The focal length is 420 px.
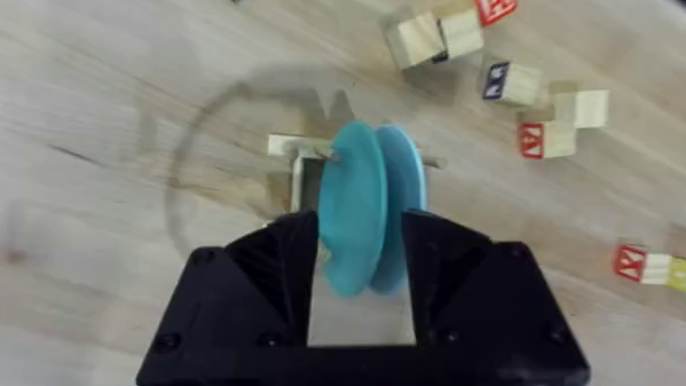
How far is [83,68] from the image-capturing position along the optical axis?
290 millimetres

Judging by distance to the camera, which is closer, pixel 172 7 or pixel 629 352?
pixel 172 7

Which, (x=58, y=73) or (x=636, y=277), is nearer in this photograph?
(x=58, y=73)

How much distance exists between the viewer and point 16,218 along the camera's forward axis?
0.299 metres

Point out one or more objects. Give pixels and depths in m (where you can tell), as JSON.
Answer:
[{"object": "dish rack", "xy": [285, 146], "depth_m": 0.310}, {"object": "turquoise plate", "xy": [354, 214]}]

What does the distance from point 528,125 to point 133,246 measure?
0.331 metres

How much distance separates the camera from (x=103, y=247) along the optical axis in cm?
31.4

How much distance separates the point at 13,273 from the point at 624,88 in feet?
1.713

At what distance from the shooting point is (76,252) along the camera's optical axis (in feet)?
1.019

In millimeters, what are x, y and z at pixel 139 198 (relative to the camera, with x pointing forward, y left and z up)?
(312, 149, -4)

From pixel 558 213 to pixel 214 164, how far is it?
30.9 cm

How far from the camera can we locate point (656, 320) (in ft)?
1.423

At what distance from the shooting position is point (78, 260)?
12.27 inches

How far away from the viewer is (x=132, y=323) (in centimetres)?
32.7

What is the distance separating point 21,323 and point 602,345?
20.41 inches

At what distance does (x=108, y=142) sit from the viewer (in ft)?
0.989

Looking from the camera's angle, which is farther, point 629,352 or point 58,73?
point 629,352

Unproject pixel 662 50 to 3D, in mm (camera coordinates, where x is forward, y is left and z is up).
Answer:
(378, -297, 132)
